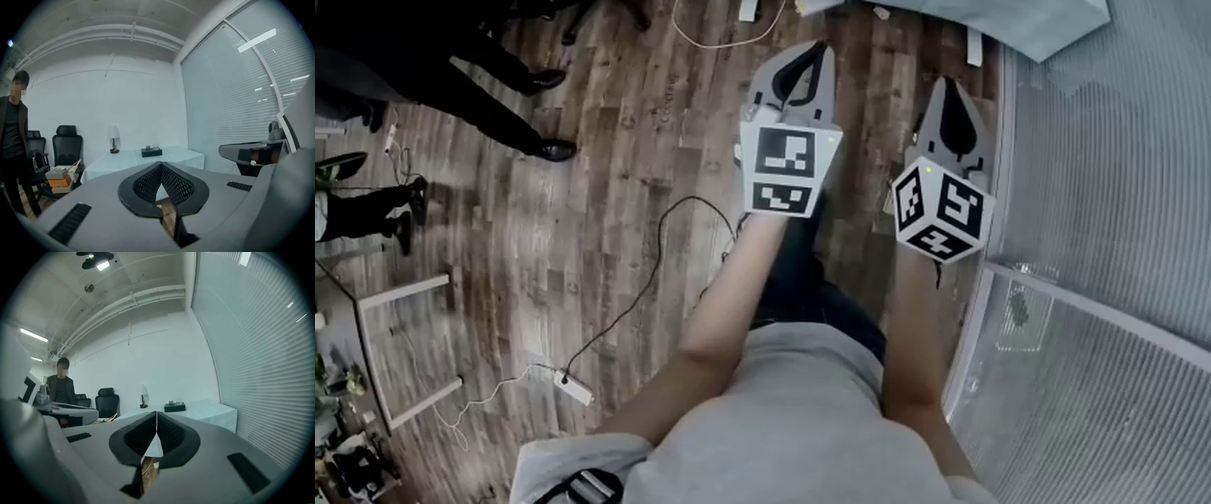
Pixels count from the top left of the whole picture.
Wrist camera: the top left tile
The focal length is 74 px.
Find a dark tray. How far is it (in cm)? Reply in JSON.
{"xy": [151, 152], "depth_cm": 83.2}
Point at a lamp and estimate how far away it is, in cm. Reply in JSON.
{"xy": [114, 132], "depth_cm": 89.2}
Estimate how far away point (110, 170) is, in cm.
48.1
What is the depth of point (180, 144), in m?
1.256
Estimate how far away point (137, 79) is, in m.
1.176
